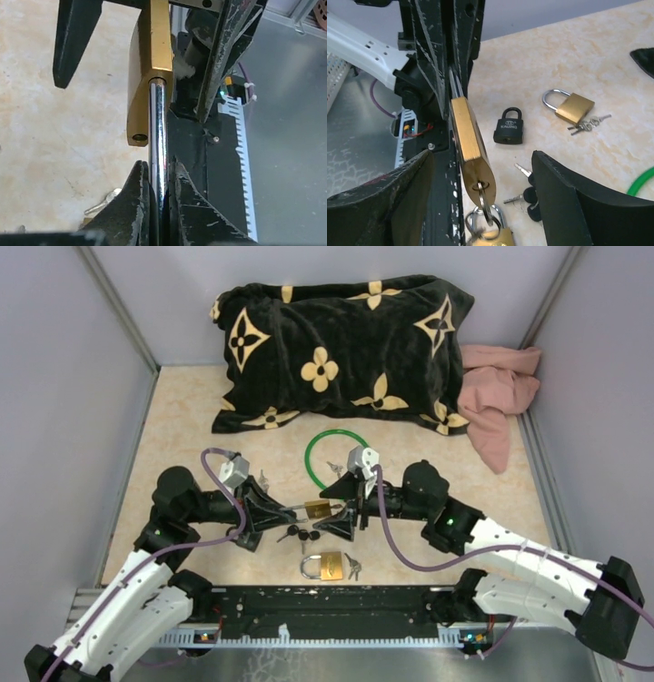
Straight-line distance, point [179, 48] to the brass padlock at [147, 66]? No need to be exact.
approximately 493 millimetres
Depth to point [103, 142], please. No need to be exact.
approximately 457 millimetres
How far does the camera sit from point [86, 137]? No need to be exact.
approximately 454 millimetres
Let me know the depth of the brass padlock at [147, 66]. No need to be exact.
approximately 136 millimetres
